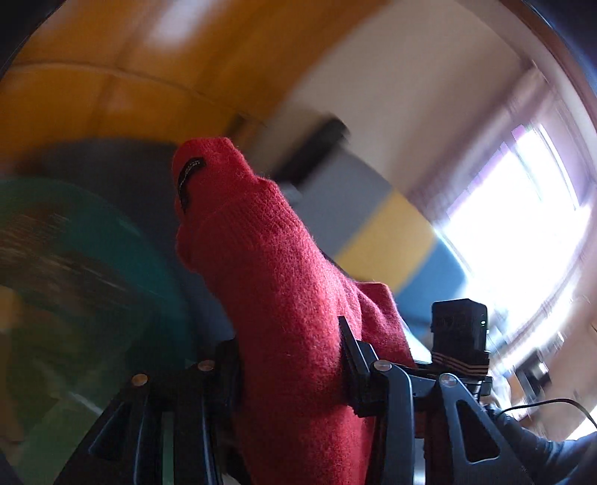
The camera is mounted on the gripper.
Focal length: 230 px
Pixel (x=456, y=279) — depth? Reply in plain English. Roughly 113.7 centimeters from the viewpoint.
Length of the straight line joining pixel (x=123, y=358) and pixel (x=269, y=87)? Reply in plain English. Best guess: 124.6 centimeters.
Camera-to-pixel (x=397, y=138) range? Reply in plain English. Depth: 116.4 centimeters.
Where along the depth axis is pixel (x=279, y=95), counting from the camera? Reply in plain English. Depth: 105.3 centimeters.
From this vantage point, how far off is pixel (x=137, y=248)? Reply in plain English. The camera is 27.2 centimeters from pixel (x=137, y=248).
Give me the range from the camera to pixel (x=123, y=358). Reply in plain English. Depth: 16.5 centimeters.
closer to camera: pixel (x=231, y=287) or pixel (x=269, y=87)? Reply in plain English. Pixel (x=231, y=287) is nearer.
